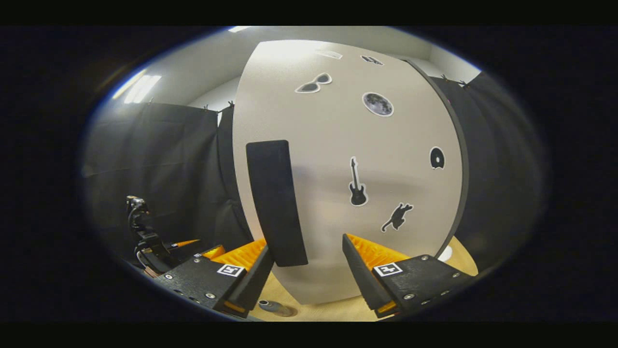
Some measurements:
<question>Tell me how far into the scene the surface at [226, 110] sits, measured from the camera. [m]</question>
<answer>0.694 m, roughly.</answer>
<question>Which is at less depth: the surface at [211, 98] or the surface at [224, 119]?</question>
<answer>The surface at [224, 119] is nearer.</answer>
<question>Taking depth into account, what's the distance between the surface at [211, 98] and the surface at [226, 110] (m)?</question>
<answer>Best guess: 0.529 m.</answer>
